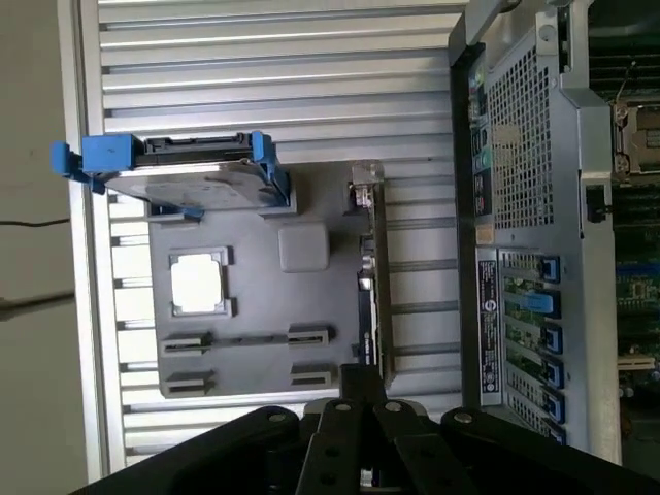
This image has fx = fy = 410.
### So how far away from us is the spot at [455, 45] in this picture? Answer in centimetres. Roughly is fine. Write numbers in words.
thirty-five centimetres

### So how far away from us is the spot at [367, 194] in this picture? Answer in centimetres. Roughly is fine. Write numbers in words.
thirty centimetres

### So how far away from us is the spot at [134, 186] in this picture? Answer in centimetres. Roughly is fine. Write numbers in words.
twenty-five centimetres

### So how far away from us is the spot at [137, 264] in this picture? Answer in centimetres. Roughly is fine. Write numbers in words.
thirty-eight centimetres

### So how far away from us is the spot at [224, 56] in this picture? Answer in centimetres. Roughly is fine. Write numbers in words.
thirty-eight centimetres

